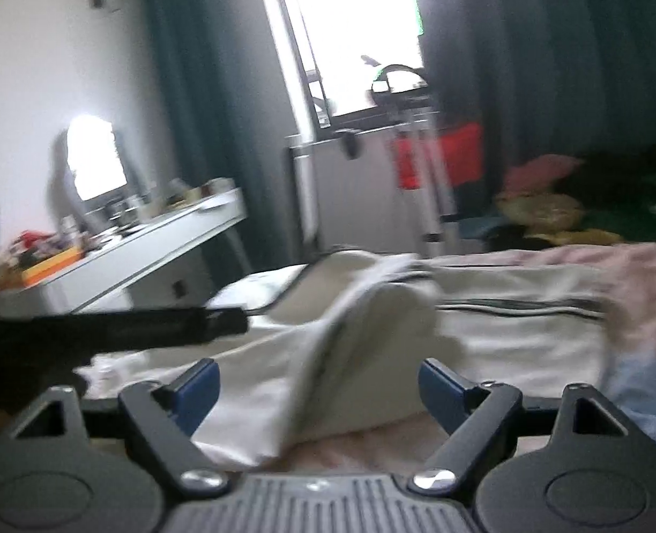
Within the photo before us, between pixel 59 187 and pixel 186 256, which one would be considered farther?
pixel 186 256

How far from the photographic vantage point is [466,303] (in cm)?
56.8

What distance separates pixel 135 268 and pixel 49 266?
1.078 ft

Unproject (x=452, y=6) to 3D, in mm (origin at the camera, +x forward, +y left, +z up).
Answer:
(1244, -484, 1003)

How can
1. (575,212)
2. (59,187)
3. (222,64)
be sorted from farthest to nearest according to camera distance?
1. (222,64)
2. (59,187)
3. (575,212)

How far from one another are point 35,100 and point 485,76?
6.197 ft

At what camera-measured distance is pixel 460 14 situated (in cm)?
124.4

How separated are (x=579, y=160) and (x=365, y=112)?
96.8cm

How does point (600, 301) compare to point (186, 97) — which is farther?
point (186, 97)

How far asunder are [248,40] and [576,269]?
5.956 feet

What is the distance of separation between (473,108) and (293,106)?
0.869m

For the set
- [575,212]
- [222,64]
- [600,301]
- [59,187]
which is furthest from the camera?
[222,64]

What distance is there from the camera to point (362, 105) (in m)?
1.743

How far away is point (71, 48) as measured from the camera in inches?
55.97

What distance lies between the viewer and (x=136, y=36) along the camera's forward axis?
1789 millimetres

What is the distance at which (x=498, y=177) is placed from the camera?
4.668 feet

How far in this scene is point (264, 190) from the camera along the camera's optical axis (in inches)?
78.30

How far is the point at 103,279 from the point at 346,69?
4.513 feet

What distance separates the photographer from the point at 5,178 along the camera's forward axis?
3.907ft

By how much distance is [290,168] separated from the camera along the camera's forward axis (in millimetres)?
1092

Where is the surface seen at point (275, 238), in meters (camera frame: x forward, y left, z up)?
(2.043, 0.272, 0.146)

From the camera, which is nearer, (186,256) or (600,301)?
(600,301)

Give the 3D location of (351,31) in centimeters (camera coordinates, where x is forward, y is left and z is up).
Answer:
(160.9, -11.4, 108.2)
